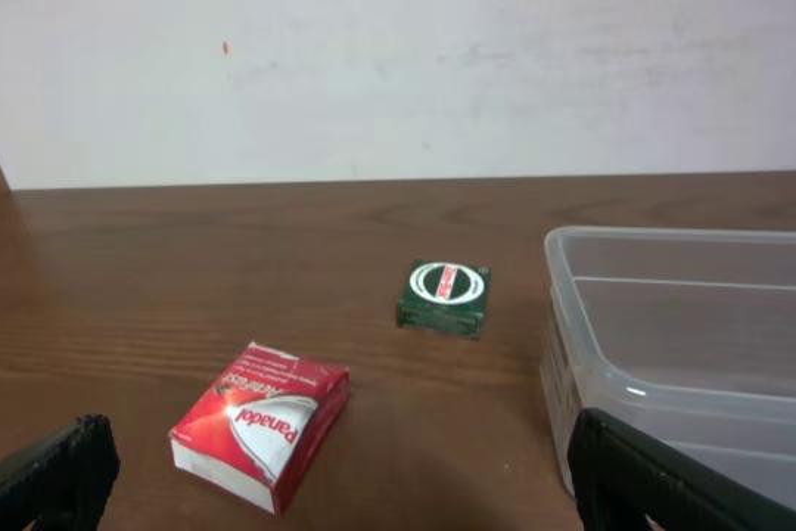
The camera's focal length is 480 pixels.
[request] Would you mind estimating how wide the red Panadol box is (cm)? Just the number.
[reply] 7.2
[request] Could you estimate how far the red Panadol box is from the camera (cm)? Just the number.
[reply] 25.0
